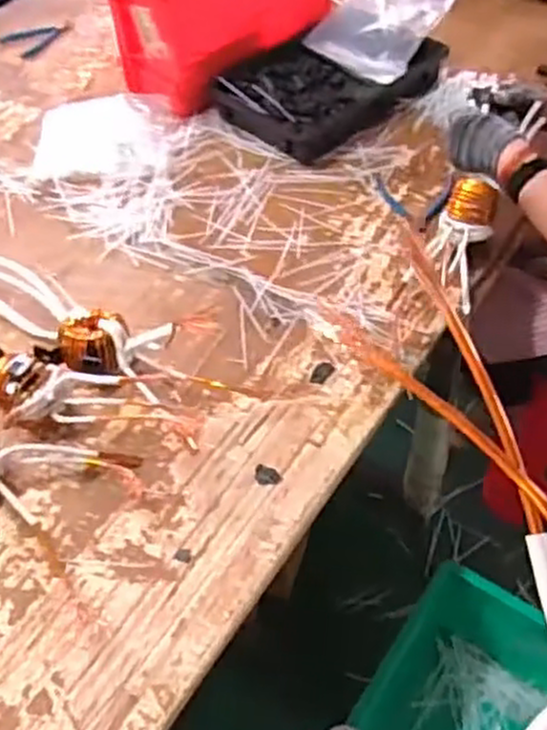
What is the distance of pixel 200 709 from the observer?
1517mm

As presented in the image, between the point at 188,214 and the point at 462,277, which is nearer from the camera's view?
the point at 462,277

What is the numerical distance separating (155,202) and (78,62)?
0.486m

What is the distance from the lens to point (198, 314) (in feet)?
3.371

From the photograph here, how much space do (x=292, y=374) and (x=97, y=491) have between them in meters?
0.271

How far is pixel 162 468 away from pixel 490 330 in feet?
2.108

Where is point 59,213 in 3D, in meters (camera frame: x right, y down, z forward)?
(-0.330, -0.234, 1.177)

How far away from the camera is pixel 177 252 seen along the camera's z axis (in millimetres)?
1102

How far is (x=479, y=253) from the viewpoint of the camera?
3.394 feet

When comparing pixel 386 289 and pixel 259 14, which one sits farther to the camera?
pixel 259 14

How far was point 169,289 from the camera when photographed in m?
1.070

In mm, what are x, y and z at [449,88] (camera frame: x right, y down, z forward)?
(305, -480, 1301)

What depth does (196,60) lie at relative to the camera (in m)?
1.249

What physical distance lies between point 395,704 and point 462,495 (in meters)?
0.591

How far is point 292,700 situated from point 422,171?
1030 mm

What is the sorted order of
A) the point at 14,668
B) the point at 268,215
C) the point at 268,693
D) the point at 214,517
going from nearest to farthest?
the point at 14,668 < the point at 214,517 < the point at 268,215 < the point at 268,693

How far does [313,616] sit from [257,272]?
78.4cm

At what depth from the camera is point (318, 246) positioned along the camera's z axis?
110.0 centimetres

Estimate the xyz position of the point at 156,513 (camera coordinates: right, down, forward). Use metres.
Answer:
(-0.129, 0.163, 0.847)

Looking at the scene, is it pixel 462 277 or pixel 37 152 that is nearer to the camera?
pixel 462 277

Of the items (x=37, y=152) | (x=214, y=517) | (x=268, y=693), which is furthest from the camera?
(x=268, y=693)

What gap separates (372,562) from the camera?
1.490m

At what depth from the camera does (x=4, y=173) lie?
125.3 cm
